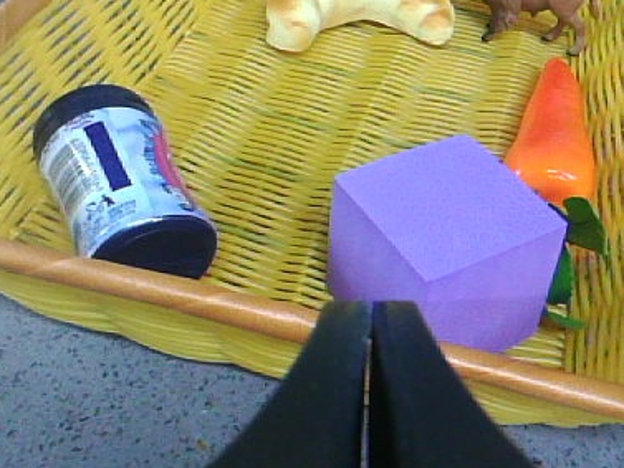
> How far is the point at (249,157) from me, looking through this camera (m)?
About 0.383 m
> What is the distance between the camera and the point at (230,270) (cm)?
About 33.4 cm
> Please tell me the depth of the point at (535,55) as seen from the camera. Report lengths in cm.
About 46.9 cm
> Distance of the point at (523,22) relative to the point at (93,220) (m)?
About 0.317 m
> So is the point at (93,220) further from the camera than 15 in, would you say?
No
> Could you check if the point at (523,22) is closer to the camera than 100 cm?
Yes
